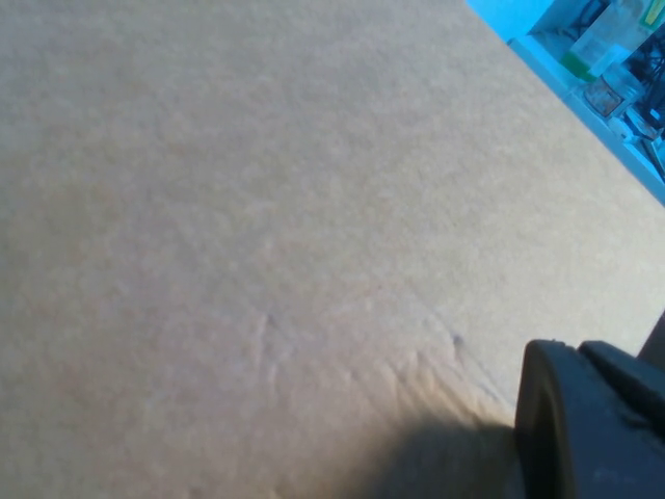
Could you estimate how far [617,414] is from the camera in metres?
0.090

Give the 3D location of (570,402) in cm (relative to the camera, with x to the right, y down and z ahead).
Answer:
(3.4, 2.2, 9.3)

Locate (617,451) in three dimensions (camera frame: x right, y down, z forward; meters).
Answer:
(0.036, 0.025, 0.081)

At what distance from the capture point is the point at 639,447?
8.2 centimetres

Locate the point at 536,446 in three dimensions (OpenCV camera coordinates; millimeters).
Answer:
(33, 31, 105)

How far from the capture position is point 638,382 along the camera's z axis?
98 millimetres

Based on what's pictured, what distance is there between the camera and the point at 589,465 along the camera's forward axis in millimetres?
78

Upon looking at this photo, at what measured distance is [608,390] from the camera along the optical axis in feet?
0.320

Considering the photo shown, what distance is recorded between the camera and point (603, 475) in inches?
2.96

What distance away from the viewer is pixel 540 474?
10.3cm

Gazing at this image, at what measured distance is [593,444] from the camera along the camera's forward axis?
82mm

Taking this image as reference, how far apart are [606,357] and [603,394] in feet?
0.043

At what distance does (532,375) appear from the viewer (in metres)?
0.109
